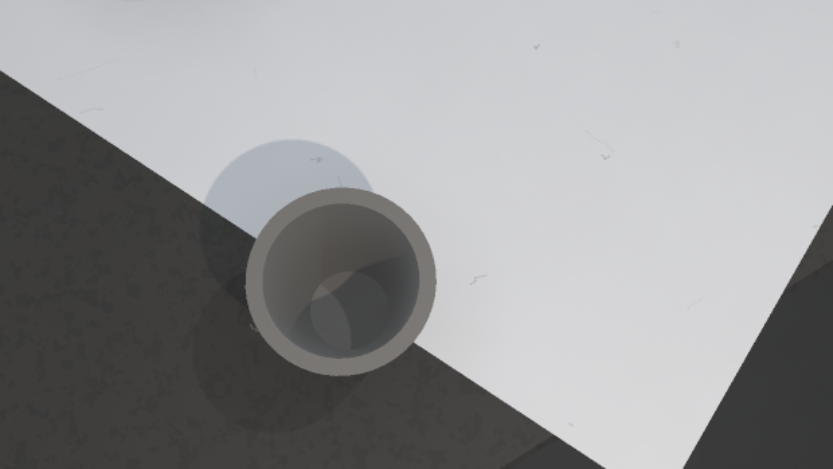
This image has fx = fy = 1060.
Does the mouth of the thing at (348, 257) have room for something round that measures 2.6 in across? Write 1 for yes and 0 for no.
0
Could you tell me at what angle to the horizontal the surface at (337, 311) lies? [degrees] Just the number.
0
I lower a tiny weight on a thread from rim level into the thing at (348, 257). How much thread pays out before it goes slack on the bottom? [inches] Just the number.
2.3
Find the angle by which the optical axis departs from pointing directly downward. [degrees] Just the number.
13
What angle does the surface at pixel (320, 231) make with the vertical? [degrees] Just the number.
9
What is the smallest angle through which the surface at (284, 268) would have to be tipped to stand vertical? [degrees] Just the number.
9
